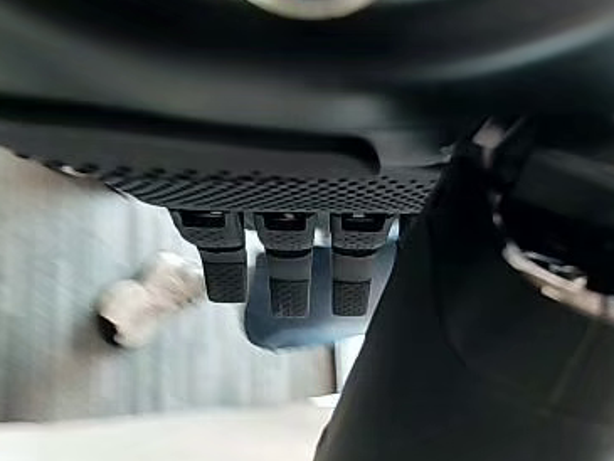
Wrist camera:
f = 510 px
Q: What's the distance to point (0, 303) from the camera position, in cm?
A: About 66.7 centimeters
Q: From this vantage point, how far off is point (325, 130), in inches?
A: About 2.6 inches
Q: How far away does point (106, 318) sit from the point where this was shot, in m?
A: About 0.812 meters
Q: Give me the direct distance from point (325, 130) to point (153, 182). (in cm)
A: About 3.2 centimeters
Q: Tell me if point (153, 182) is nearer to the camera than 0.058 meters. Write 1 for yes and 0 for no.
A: 0
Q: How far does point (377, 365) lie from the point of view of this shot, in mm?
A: About 65 millimeters
